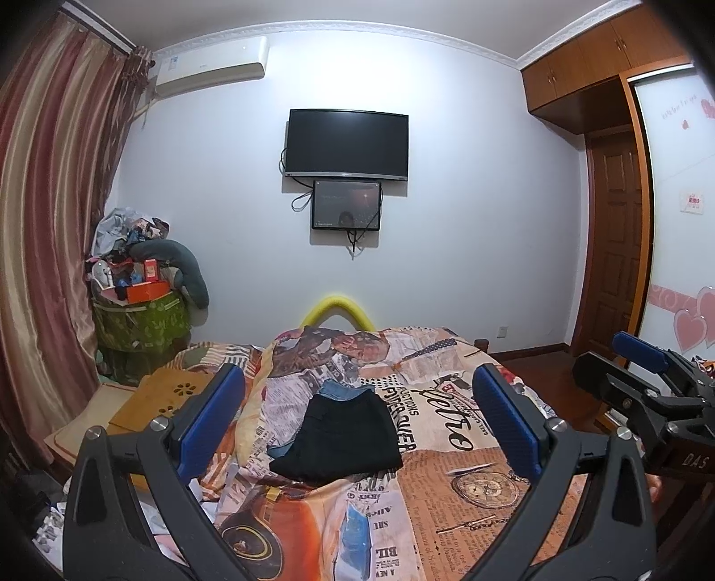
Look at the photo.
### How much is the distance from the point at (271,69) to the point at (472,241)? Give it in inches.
Roughly 71.6 inches.

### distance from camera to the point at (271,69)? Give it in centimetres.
Around 133.5 centimetres.

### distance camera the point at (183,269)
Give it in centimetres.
Around 139.1 centimetres.

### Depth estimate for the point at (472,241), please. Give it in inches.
Estimated at 68.5 inches.

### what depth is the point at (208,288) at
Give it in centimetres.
Somewhere near 160.0 centimetres.

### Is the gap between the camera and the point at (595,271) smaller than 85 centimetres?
no

